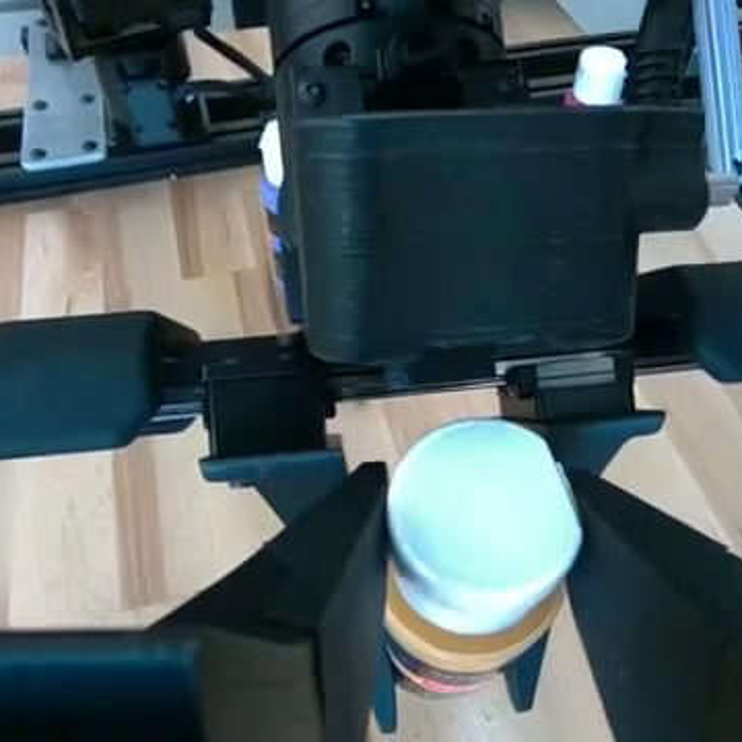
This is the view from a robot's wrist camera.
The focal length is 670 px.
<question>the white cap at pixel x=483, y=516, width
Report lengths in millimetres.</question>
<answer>26 mm</answer>
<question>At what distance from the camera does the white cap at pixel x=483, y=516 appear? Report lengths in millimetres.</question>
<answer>91 mm</answer>
